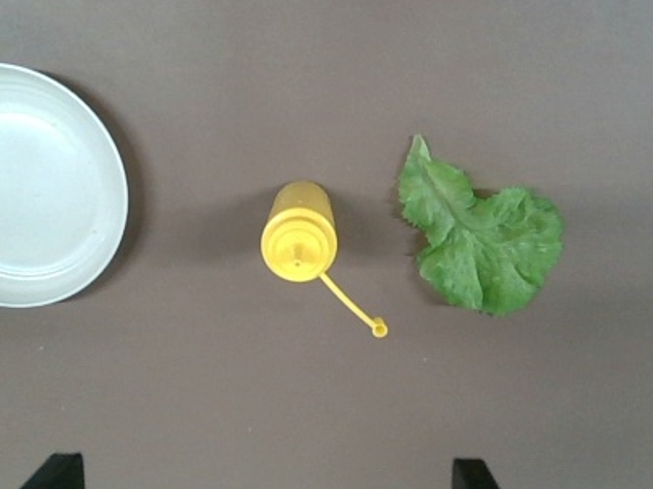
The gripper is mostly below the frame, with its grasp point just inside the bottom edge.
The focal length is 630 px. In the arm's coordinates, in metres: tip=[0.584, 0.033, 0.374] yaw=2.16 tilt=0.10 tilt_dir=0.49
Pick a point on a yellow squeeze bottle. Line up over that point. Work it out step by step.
Yellow squeeze bottle: at (298, 240)
Spot straight below the gripper: (296, 263)
Error right in the image ≈ 0.002 m
Error up in the image ≈ 0.013 m
Image right, in the arm's axes = (cos(yaw), sin(yaw)) = (cos(2.16), sin(2.16)) = (-0.556, 0.831)
Image up, in the arm's axes = (-sin(yaw), cos(yaw)) = (-0.831, -0.556)
Move = error right × image right + error up × image up = 0.002 × (-0.556, 0.831) + 0.013 × (-0.831, -0.556) = (-0.012, -0.006) m
Goal = tip + move = (0.584, 0.033) + (-0.012, -0.006) = (0.572, 0.027) m
Length of the move = √((-0.012)² + (-0.006)²) = 0.013 m
Already lined up (within 0.02 m)? 0.013 < 0.02, so yes
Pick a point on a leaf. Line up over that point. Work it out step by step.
Leaf: at (490, 256)
Spot straight below the gripper: (296, 263)
Error right in the image ≈ 0.158 m
Error up in the image ≈ -0.033 m
Image right, in the arm's axes = (cos(yaw), sin(yaw)) = (cos(2.16), sin(2.16)) = (-0.556, 0.831)
Image up, in the arm's axes = (-sin(yaw), cos(yaw)) = (-0.831, -0.556)
Move = error right × image right + error up × image up = 0.158 × (-0.556, 0.831) + (-0.033) × (-0.831, -0.556) = (-0.060, 0.150) m
Goal = tip + move = (0.584, 0.033) + (-0.060, 0.150) = (0.524, 0.183) m
Length of the move = √((-0.060)² + 0.150²) = 0.162 m
Already lined up (within 0.02 m)? 0.162 ≥ 0.02, so no
